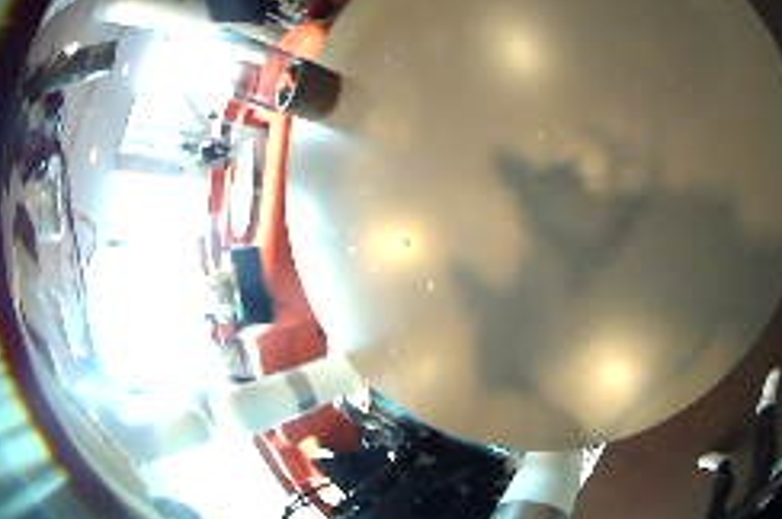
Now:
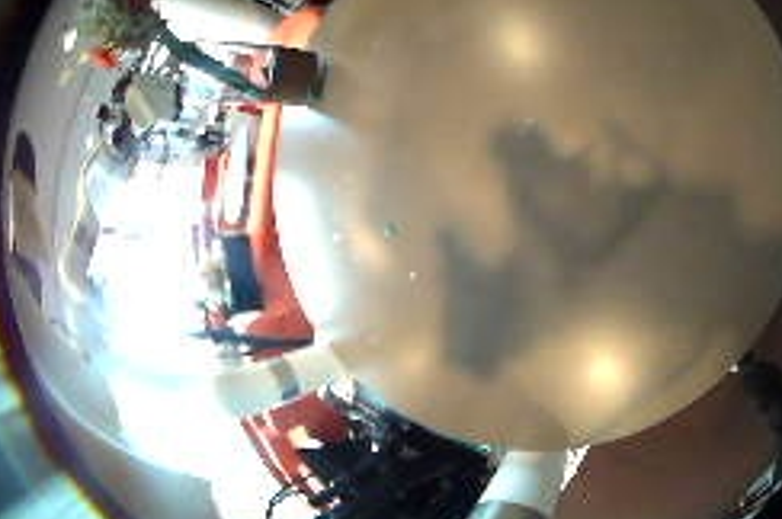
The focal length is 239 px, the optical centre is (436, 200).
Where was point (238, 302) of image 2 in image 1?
[248, 315]
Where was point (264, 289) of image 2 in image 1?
[273, 302]
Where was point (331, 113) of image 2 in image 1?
[341, 126]
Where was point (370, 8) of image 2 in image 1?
[373, 23]
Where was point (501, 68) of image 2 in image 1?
[505, 82]
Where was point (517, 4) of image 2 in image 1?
[518, 17]
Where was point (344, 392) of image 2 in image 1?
[360, 402]
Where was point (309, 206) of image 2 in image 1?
[321, 219]
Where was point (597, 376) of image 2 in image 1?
[606, 376]
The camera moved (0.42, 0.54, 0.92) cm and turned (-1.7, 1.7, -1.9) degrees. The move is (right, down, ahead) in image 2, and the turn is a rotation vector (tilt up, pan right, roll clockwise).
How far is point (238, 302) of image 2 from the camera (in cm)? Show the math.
Same point in image 1: (248, 315)
Lens distortion: too large to triangulate
Depth by eye ≈ 76.4 cm
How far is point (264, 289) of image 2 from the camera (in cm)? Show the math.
Same point in image 1: (273, 302)
Lens distortion: too large to triangulate
Depth by eye ≈ 89.9 cm
